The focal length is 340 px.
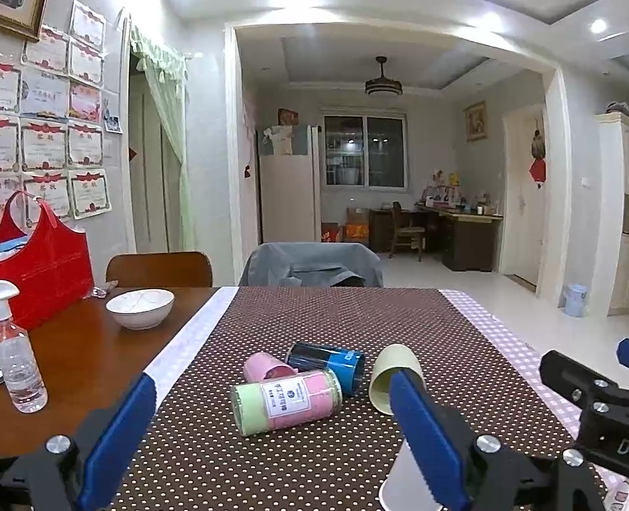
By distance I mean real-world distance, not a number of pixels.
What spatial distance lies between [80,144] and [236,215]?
1.505 metres

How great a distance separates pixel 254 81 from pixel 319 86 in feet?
4.312

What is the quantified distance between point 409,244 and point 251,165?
2.542 meters

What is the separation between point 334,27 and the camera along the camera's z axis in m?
2.313

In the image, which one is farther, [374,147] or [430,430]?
[374,147]

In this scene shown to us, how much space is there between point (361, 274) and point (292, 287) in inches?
12.99

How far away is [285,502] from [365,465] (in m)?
0.103

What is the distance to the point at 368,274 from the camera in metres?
1.209

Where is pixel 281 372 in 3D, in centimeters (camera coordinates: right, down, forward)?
(-4.3, 16.1, 44.3)

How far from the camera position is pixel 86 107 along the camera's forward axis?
1.109 metres

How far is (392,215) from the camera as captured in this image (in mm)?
4844

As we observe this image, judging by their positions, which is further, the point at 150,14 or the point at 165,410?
the point at 150,14

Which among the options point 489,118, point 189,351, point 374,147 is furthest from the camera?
point 374,147

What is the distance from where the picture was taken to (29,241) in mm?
630

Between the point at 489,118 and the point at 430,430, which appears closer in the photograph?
the point at 430,430

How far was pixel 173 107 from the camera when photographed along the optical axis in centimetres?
203.8

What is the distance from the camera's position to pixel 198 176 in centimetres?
243.2

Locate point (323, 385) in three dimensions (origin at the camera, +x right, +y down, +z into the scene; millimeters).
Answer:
(14, 162, 398)

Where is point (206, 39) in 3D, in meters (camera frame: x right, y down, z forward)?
(-0.807, -1.809, 2.242)

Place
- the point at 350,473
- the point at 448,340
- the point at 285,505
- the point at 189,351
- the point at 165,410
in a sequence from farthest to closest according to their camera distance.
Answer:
1. the point at 448,340
2. the point at 189,351
3. the point at 165,410
4. the point at 350,473
5. the point at 285,505

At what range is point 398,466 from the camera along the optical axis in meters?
0.270

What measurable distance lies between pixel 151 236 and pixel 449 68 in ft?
13.127

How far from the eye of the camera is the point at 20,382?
333mm
